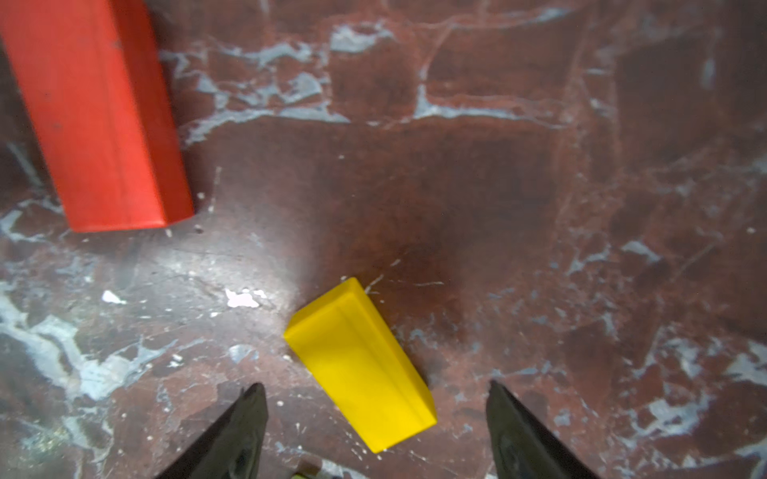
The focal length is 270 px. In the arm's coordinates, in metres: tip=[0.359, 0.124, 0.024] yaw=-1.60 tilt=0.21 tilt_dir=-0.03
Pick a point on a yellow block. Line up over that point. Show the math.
Yellow block: pixel (361, 364)
Going straight down, the gripper lands at: (376, 388)
Offset right in the image ~ -0.005 m
Offset up in the image ~ 0.010 m
Image right, in the arm's axes = (cos(yaw), sin(yaw)) = (cos(-1.60), sin(-1.60)) = (-0.029, -1.000)
Image up, in the arm's axes = (-sin(yaw), cos(yaw)) = (1.000, -0.029)
Move = offset right * image right + offset up * image up = -0.005 * (-0.029, -1.000) + 0.010 * (1.000, -0.029) = (0.010, 0.005) m
New position = tip + move = (0.359, 0.124) + (0.010, 0.005) = (0.369, 0.129) m
Length of the move = sqrt(0.010**2 + 0.005**2) = 0.011 m
Lined up before the move (within 0.02 m)? 0.011 < 0.02, so yes
